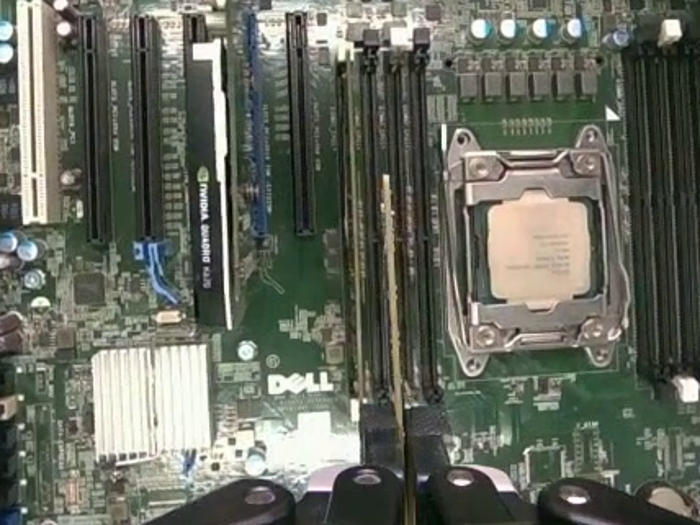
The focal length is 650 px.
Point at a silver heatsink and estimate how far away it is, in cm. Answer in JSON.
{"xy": [152, 403], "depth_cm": 25.1}
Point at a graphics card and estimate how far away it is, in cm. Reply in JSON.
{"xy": [208, 179], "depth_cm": 19.5}
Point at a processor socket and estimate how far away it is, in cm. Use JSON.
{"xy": [535, 251], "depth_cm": 26.7}
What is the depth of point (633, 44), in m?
0.276
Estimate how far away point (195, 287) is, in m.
0.195
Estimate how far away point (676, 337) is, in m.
0.275
